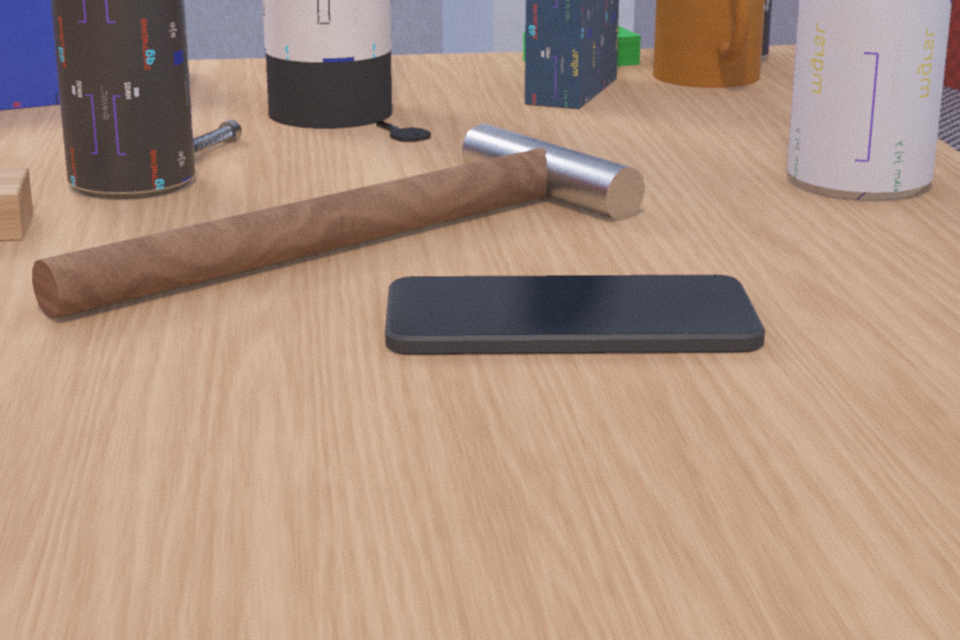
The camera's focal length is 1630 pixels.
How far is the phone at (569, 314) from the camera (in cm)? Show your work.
Real size ≈ 14.9 cm
Edge pixels: (386, 315), (756, 313)
Size in the image = √((756 - 386)² + (315 - 313)²) = 370 px
Distance = focal length · real size / size in the image = 1630 · 14.9 / 370 = 65.6 cm
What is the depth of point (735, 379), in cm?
61.6
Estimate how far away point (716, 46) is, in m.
1.06
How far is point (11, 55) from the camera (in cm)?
99.9
